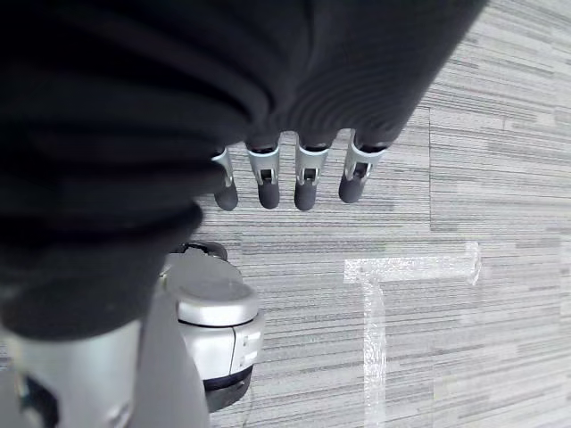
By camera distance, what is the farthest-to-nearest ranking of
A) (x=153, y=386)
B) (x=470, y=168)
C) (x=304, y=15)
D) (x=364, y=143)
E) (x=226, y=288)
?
(x=470, y=168), (x=226, y=288), (x=153, y=386), (x=364, y=143), (x=304, y=15)

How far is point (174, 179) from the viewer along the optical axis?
7.3 centimetres

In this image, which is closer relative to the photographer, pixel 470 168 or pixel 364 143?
pixel 364 143

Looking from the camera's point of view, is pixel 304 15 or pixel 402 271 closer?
pixel 304 15

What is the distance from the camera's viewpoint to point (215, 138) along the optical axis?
74 millimetres

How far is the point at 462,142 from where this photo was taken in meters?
0.67

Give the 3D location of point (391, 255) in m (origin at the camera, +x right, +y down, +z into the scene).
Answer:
(0.257, 0.061, 0.606)

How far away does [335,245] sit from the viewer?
1.879 feet

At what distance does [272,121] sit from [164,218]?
1.86 inches

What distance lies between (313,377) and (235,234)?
31.4 centimetres

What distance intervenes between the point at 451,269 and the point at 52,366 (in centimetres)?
73.7

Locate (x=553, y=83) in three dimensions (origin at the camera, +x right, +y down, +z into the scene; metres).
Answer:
(0.779, -0.396, 0.763)

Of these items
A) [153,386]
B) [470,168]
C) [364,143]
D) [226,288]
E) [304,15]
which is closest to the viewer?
[304,15]

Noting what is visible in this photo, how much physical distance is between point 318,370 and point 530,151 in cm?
77.1

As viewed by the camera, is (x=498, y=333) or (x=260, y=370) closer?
(x=260, y=370)

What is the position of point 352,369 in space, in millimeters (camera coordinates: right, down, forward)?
(163, 287, 568)

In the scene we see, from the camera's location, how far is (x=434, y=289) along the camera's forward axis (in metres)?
0.63

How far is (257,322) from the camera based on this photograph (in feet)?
0.90

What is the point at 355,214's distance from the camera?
1.924 feet

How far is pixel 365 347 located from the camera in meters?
0.58

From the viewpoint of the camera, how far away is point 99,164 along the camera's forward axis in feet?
0.20

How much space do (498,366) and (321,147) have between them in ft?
2.72

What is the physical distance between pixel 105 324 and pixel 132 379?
50mm
